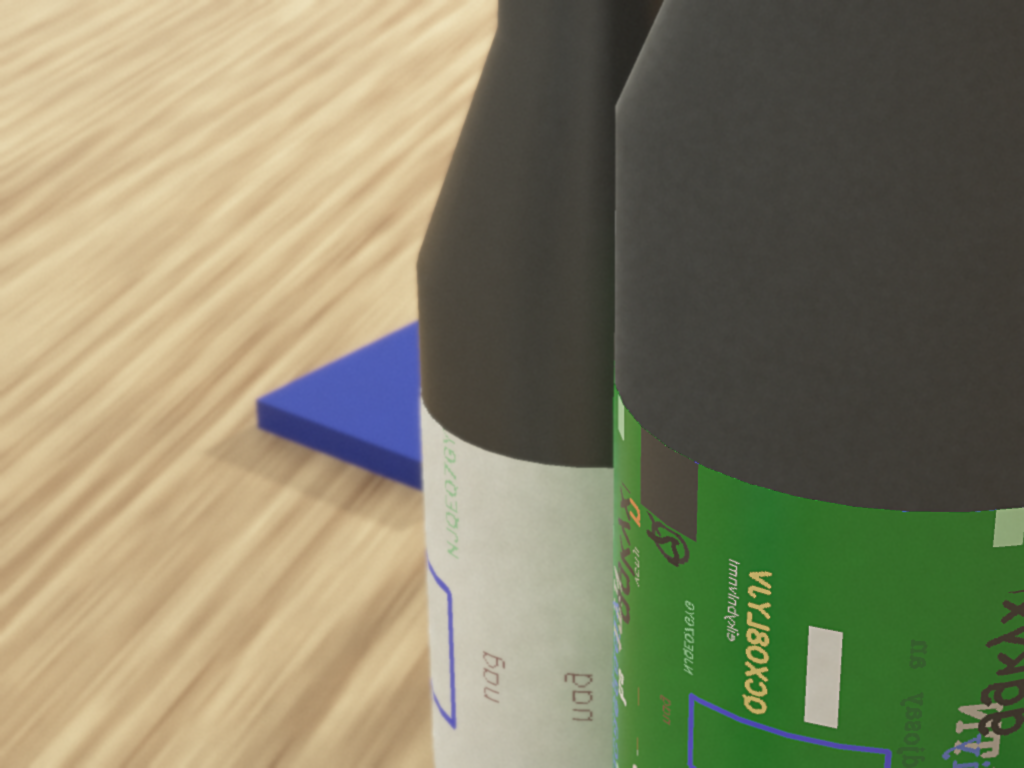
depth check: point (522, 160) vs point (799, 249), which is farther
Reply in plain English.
Point (522, 160) is more distant.
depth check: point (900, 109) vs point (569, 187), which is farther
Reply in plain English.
Point (569, 187) is more distant.
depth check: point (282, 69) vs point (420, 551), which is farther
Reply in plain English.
Point (282, 69) is more distant.
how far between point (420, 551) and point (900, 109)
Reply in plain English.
Roughly 32.3 cm.
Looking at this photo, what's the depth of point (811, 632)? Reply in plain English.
Approximately 26.6 cm.
